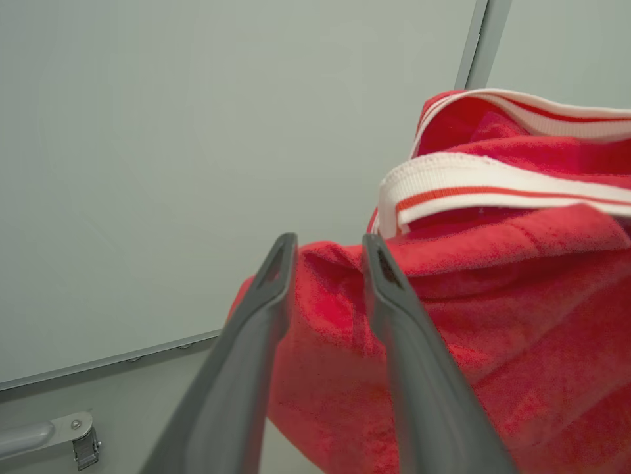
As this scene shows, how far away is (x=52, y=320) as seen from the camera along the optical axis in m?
0.55

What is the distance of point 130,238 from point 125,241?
1.0 cm

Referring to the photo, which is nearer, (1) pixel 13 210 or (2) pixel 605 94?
(1) pixel 13 210

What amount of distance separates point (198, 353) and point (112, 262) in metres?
0.31

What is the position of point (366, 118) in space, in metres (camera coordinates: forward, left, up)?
(0.552, -0.091, 0.208)

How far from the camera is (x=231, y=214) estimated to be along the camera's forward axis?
55.9cm

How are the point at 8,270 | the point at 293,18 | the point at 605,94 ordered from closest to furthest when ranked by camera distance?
the point at 293,18, the point at 8,270, the point at 605,94

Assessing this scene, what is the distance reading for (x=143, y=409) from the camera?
630 millimetres

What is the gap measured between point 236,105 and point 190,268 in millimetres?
305

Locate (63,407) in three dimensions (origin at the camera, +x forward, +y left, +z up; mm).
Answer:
(616, 491, -333)

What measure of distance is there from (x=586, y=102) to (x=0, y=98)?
109.3 cm

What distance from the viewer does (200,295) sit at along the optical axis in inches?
25.00

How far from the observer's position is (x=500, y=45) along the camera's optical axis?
1.829ft

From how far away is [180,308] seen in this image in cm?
63.4

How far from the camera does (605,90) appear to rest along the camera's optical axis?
0.72 meters

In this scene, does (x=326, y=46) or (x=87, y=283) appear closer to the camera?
(x=326, y=46)

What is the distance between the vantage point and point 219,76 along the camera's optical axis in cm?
43.2

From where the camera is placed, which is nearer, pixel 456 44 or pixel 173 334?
pixel 456 44

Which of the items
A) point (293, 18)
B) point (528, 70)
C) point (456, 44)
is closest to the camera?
point (293, 18)

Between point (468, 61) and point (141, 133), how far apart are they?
566 mm

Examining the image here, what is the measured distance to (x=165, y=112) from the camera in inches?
17.12

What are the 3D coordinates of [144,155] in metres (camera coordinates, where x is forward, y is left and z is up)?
(0.456, 0.244, 0.118)

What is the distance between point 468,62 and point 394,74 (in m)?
0.16
